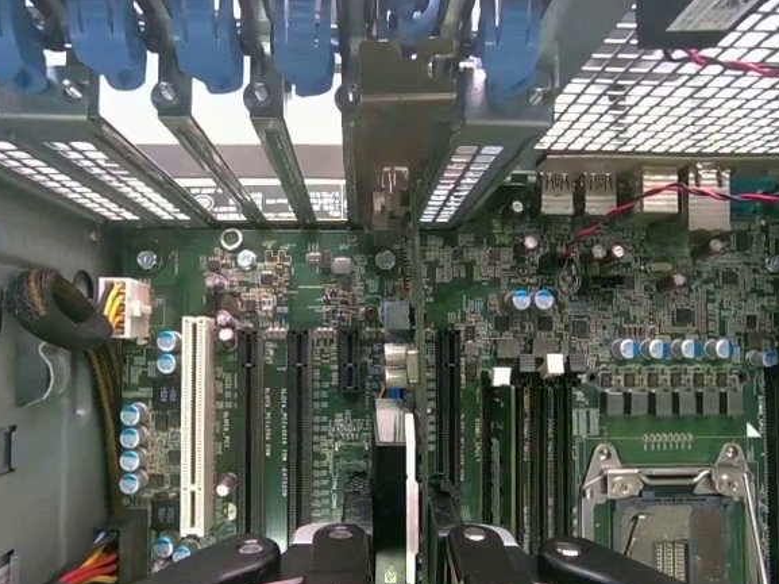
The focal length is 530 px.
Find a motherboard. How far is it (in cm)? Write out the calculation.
Location: (582, 385)
Endpoints: (124, 361), (767, 408)
Apparent span = √((767 − 124)² + (408 − 361)²) = 645 px
Physical span ≈ 27.5 cm
Depth = focal length × physical span / apparent span = 530 × 27.5 / 645 = 22.6 cm
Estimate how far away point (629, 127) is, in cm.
17.1
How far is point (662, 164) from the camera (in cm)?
20.0
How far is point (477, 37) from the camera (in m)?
0.11
